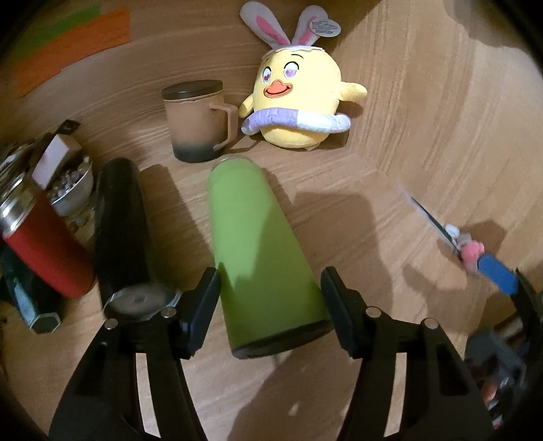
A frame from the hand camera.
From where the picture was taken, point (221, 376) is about 12.1 centimeters away.
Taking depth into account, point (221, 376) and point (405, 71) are 39.5 centimeters apart.
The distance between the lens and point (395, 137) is 25.5 centimeters.
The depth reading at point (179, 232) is 21.9 centimeters.
